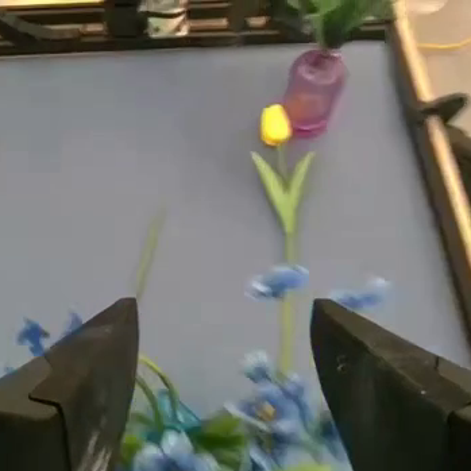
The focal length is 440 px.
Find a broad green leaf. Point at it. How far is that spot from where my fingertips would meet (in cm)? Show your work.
Where the fingertips would meet: pixel (229, 318), depth ≈ 10.9 cm
Broad green leaf: pixel (270, 181), depth ≈ 52.4 cm
Ahead = object depth - fingertip depth = 52.4 - 10.9 = 41.5 cm
Right of the fingertips ≈ 9.0 cm
Down from the fingertips ≈ -9.3 cm
Straight-line distance = √(ahead² + right² + down²) = √(41.5² + 9.0² + (-9.3)²) = 43.5 cm
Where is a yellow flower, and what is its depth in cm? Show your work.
Position in the image: (274, 115)
Edge pixels: (275, 104), (275, 145)
Size in the image = 145 - 104 = 41 px
True size ≈ 5.0 cm
Depth = focal length × true size / size in the image = 440 × 5.0 / 41 = 53.7 cm
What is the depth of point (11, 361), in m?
0.46
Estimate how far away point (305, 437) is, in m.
0.21
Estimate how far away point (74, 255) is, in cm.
50.6
